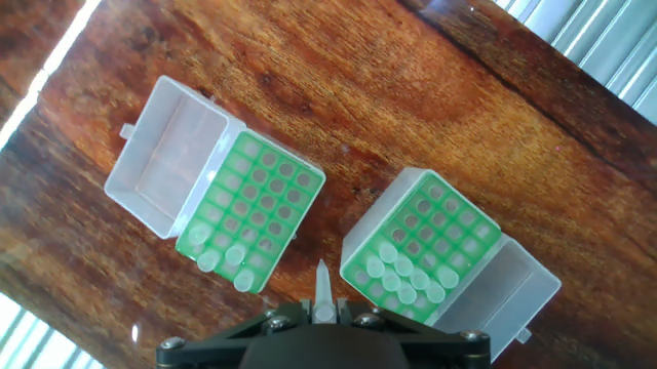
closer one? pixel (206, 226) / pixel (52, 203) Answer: pixel (206, 226)
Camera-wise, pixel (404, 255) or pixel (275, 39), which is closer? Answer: pixel (404, 255)
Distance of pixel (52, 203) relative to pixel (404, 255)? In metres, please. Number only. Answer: 0.409
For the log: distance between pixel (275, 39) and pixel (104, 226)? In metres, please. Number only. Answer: 0.291
